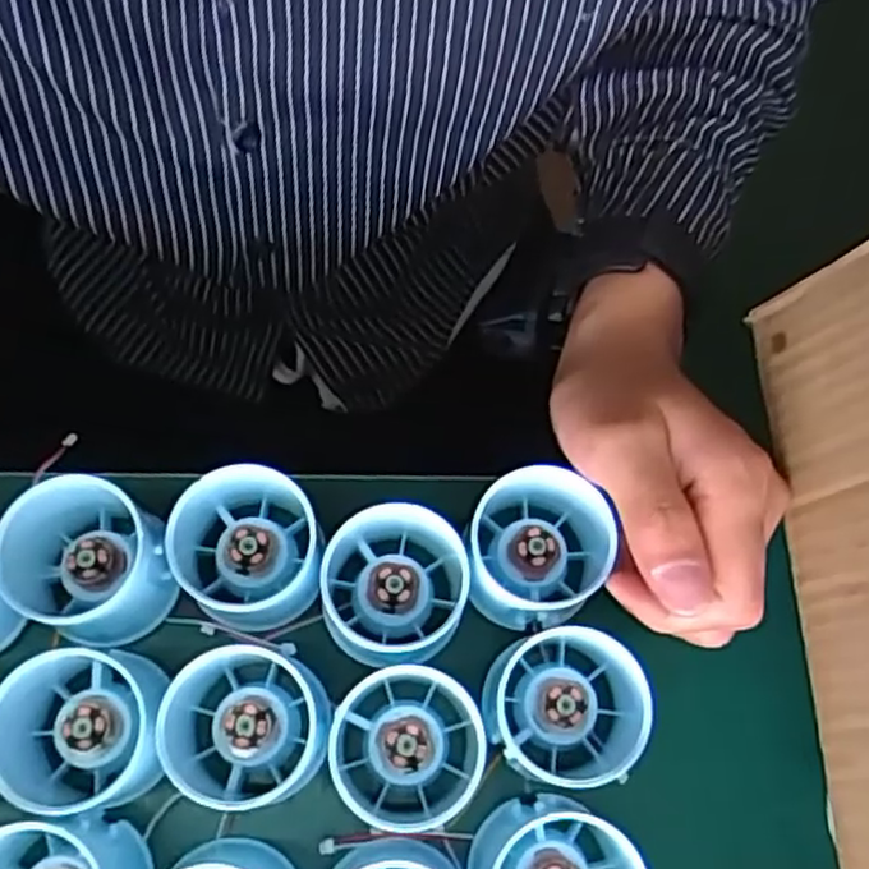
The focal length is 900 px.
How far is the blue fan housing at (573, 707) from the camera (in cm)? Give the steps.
Edge pixels: (573, 625), (573, 790)
Real size ~ 5.9 cm
Apparent size = 790 - 625 = 165 px
Distance = focal length * real size / apparent size = 900 * 5.9 / 165 = 32.2 cm
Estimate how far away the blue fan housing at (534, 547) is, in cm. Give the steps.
Edge pixels: (543, 464), (543, 627)
Real size ~ 6.2 cm
Apparent size = 627 - 464 = 163 px
Distance = focal length * real size / apparent size = 900 * 6.2 / 163 = 34.2 cm
